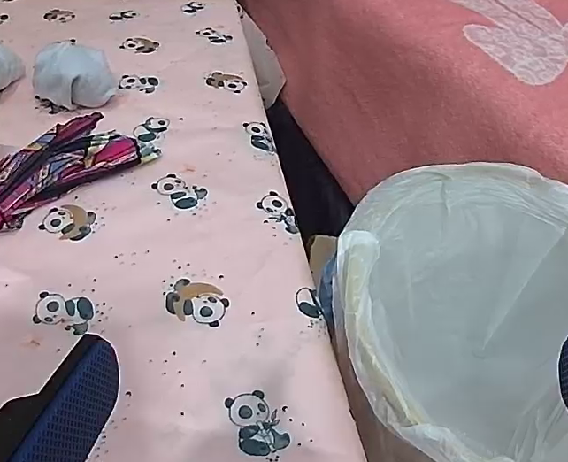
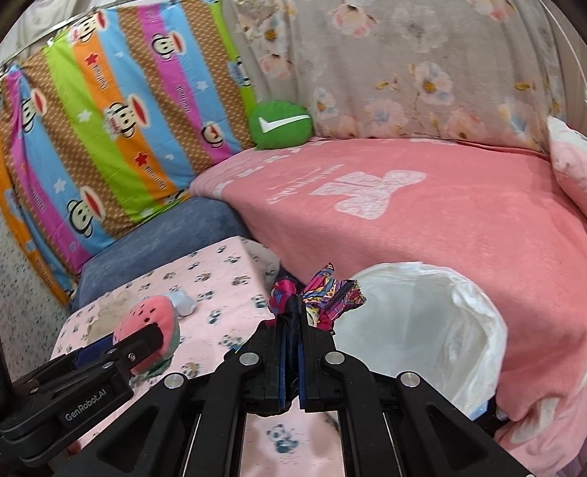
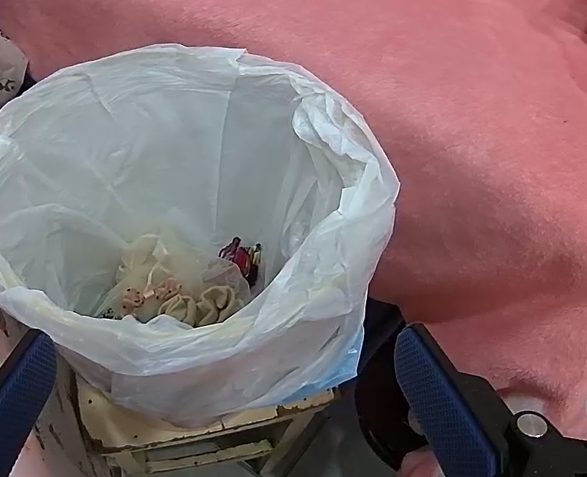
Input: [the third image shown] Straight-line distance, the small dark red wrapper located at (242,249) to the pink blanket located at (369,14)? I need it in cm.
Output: 26.1
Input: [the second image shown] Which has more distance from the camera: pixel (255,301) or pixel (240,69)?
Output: pixel (240,69)
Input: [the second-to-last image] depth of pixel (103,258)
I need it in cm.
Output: 79.4
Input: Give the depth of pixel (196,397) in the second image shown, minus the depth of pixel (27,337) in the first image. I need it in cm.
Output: -21.3
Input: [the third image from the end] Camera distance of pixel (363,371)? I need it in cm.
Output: 27.6
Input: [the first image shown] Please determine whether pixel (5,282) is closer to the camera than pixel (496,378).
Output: yes
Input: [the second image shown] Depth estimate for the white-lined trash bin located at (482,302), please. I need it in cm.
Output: 23.5
